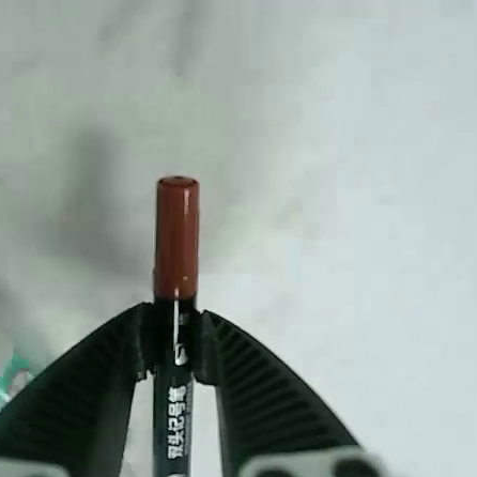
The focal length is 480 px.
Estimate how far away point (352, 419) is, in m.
0.20
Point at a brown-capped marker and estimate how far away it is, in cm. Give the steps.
Location: (175, 231)
Edges: (175, 298), (178, 177)
Span in pixels = √((178 − 175)² + (298 − 177)²) = 121 px
Actual span ≈ 3.0 cm
Depth = focal length × actual span ÷ span in pixels = 480 × 3.0 ÷ 121 = 11.9 cm
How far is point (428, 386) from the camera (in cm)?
20.3
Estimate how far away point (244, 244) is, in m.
0.15
